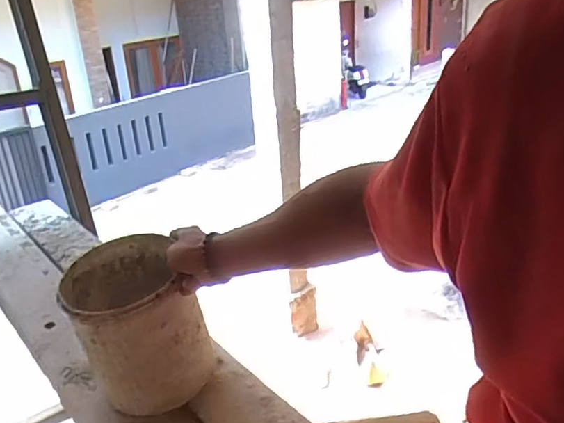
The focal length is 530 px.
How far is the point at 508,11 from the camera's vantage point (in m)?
0.233

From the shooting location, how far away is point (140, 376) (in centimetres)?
69.2

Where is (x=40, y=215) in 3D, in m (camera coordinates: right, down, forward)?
(-0.664, 0.011, 1.400)

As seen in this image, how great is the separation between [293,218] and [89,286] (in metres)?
0.382

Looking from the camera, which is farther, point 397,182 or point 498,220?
point 397,182

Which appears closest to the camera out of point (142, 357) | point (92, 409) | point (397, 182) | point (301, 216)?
point (397, 182)

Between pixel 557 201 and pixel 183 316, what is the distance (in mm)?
556

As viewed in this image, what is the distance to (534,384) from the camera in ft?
0.774

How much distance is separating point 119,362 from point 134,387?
4.6 cm

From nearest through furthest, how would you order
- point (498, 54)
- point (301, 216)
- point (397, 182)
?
1. point (498, 54)
2. point (397, 182)
3. point (301, 216)

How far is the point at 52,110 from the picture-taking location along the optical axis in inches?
56.23

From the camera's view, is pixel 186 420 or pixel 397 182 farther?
pixel 186 420

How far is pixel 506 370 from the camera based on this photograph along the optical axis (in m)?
0.250

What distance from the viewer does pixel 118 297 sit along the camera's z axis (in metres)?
0.808

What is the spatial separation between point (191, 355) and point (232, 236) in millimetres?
215

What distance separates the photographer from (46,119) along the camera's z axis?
1.476 meters

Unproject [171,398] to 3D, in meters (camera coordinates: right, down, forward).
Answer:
(-0.155, 0.260, 0.728)

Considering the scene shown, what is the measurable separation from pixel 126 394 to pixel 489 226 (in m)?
0.597

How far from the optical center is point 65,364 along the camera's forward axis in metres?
0.847

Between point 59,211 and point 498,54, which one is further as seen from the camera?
point 59,211

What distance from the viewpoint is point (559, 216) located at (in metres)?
0.214

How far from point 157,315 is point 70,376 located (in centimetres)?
27.3

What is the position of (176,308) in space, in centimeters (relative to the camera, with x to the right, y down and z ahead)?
(-13.9, 12.7, 68.2)
